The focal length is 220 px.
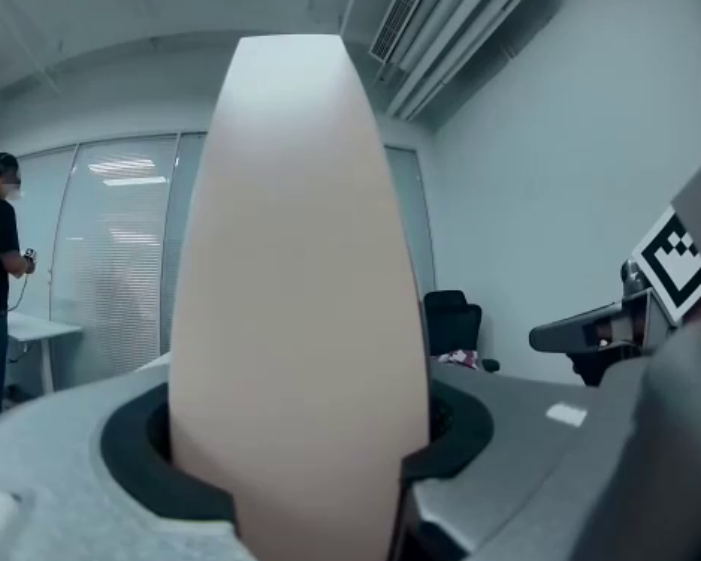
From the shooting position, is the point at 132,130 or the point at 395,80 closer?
the point at 132,130

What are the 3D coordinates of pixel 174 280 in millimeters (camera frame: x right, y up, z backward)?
(-1211, -37, -1279)

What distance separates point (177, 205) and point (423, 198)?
2134mm

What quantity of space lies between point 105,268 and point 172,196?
30.44 inches

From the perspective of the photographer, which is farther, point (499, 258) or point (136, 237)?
point (499, 258)

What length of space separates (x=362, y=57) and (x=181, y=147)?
224.3cm

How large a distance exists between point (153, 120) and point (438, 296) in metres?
2.858

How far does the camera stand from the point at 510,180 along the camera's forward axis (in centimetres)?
152.0

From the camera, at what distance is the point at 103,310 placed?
3.498 ft

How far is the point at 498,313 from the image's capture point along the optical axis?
1.681 meters

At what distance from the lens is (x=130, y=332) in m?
1.147

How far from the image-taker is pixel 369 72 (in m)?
1.950

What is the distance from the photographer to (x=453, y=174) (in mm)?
1998

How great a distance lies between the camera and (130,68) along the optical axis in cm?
98.6

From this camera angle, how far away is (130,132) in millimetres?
1084

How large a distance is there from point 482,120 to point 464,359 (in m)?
1.944

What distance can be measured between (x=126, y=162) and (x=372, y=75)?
268.7cm

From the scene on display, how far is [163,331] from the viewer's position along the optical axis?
4.067 ft

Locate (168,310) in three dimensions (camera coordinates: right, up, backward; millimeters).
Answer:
(-1238, -253, -1258)

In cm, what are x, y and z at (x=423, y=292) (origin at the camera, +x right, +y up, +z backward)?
(63.7, -11.0, -199.0)

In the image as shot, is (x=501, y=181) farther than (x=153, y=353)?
Yes
